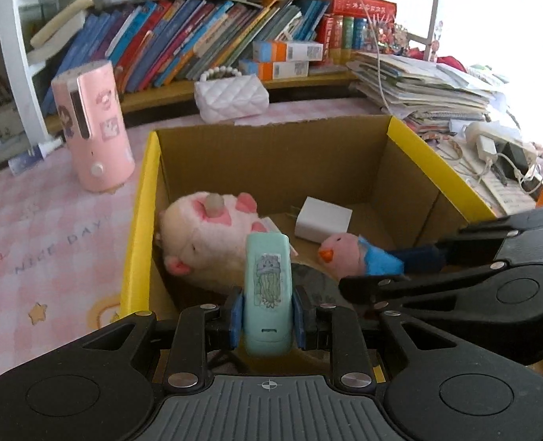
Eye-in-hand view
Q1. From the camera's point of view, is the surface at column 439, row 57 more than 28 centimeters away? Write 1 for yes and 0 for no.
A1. 1

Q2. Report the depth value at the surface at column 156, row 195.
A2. 20.7 centimeters

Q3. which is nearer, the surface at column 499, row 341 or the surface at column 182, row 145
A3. the surface at column 499, row 341

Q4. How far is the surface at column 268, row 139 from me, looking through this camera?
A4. 26.3 centimeters

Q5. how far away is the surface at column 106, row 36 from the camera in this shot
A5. 42.7 centimeters

